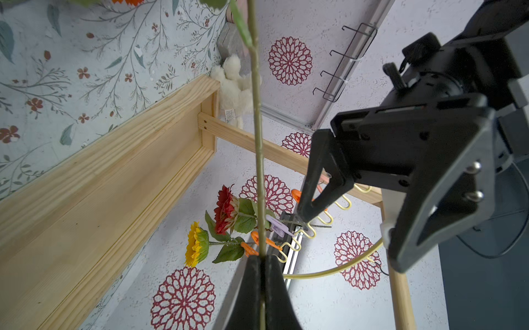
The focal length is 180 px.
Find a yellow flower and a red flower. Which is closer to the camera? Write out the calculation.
Yellow flower: pixel (199, 237), depth: about 40.5 cm
Red flower: pixel (228, 202), depth: about 36.1 cm
Depths: 36.1 < 40.5
Answer: red flower
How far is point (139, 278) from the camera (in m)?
0.552
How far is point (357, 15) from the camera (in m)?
0.518
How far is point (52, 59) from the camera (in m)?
0.197
